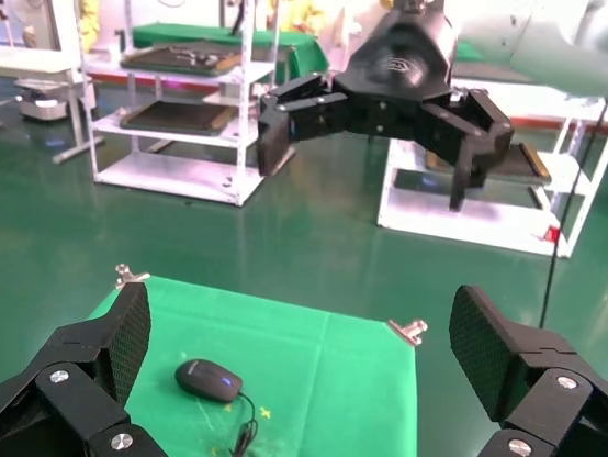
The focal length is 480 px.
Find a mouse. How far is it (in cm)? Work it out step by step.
Pixel: (203, 378)
Edges: (178, 368), (238, 392)
Size in pixels = √((238 - 178)² + (392 - 368)²) = 65 px
Physical size ≈ 9.7 cm
Distance = focal length × physical size / size in pixels = 480 × 9.7 / 65 = 71.6 cm
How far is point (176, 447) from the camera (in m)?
0.648
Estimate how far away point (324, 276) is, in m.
2.163
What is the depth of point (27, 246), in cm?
225.4
